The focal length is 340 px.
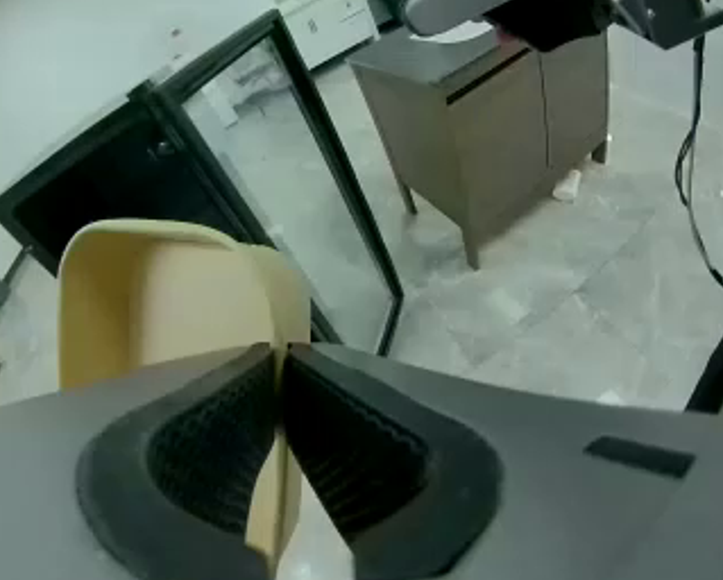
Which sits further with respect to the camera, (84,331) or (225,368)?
(84,331)

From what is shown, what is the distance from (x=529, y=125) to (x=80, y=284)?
3.835 feet

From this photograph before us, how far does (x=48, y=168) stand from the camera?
37.9cm

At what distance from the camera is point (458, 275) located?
4.334 ft

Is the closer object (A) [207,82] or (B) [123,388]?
(B) [123,388]

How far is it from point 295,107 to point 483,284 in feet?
2.987

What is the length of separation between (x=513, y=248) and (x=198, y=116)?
1205 millimetres

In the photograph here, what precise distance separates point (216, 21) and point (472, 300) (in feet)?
11.066

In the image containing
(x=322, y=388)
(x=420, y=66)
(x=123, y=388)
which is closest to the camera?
(x=123, y=388)

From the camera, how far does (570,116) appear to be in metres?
1.043

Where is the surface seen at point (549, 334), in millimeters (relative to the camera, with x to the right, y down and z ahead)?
(591, 161, 1106)

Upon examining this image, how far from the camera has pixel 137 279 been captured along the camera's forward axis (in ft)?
0.458

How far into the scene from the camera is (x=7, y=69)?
1714 mm

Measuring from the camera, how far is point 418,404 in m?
0.083

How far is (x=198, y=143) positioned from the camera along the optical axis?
0.418 m

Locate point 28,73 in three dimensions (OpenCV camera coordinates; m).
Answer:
(-3.239, -1.916, 1.856)

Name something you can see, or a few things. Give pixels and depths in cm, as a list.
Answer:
- container (157,297): 14.2 cm

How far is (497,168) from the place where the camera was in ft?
3.333
